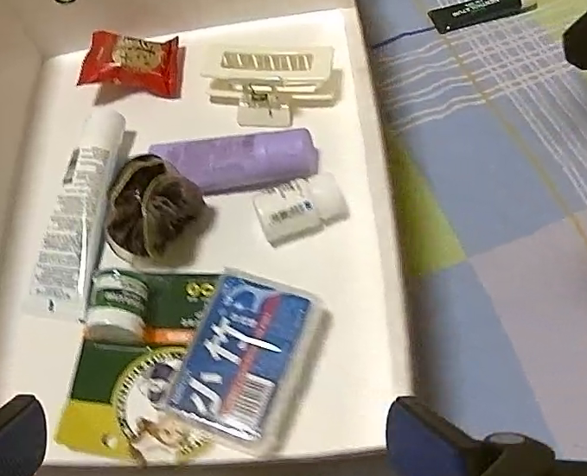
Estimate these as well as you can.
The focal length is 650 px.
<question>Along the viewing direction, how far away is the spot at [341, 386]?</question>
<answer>328 mm</answer>
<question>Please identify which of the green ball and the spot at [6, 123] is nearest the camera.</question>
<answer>not found</answer>
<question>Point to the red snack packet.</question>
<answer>[131, 61]</answer>
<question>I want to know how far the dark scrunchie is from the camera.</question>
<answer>340 mm</answer>
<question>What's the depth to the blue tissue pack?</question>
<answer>308 mm</answer>
